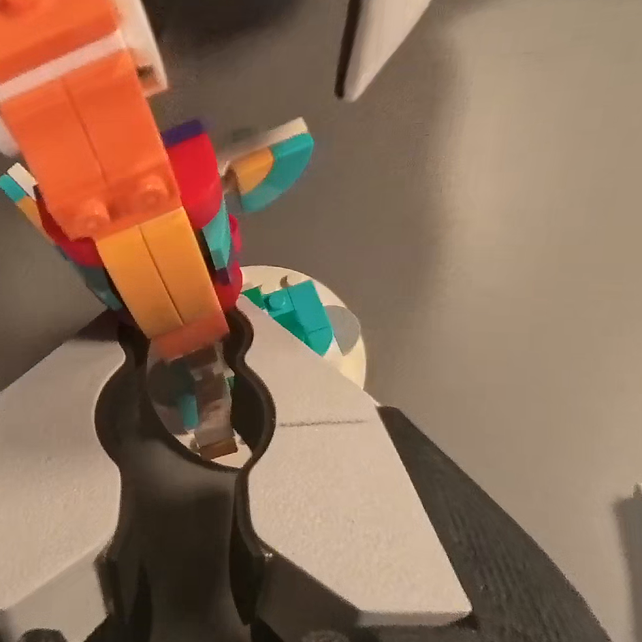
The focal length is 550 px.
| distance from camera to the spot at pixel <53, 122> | 2.3 inches |
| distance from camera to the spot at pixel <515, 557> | 3.0 inches |
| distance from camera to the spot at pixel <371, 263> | 7.2 inches |
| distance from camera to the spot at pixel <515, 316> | 6.9 inches |
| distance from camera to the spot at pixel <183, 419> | 5.5 inches |
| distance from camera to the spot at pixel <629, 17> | 8.9 inches |
